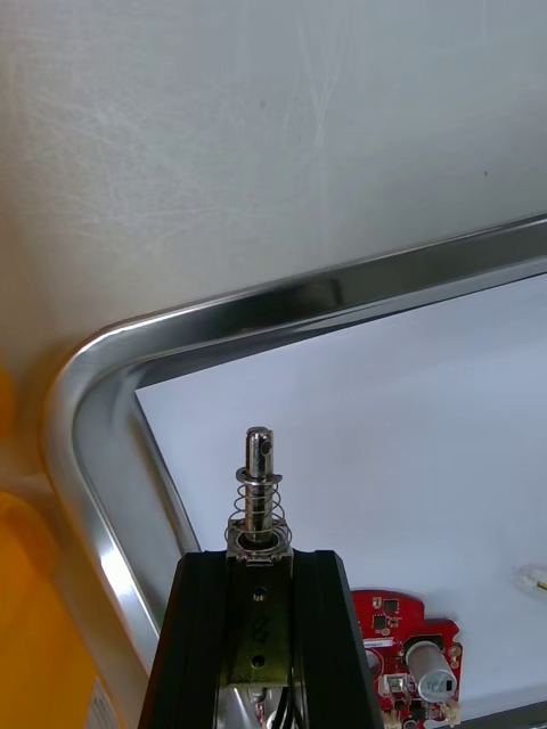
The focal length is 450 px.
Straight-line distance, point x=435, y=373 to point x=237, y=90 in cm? Roughly 11.2 cm.
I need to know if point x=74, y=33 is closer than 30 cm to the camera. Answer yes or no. Yes.
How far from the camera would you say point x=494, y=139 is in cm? Roughly 13.8 cm.
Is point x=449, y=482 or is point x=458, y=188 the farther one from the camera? Point x=449, y=482.
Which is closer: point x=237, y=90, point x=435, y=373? Point x=237, y=90.
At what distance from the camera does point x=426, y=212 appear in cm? Roughly 14.3 cm.
